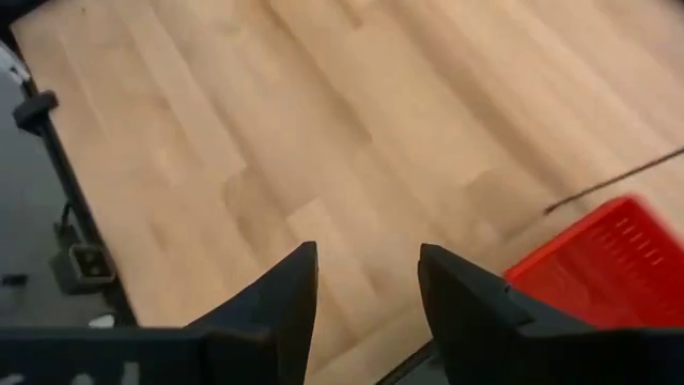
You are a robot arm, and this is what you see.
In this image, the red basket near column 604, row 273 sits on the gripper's right.
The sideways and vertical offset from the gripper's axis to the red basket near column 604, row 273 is 23.1 centimeters to the right and 12.2 centimeters down.
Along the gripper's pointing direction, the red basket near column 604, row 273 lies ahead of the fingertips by 17.4 centimeters.
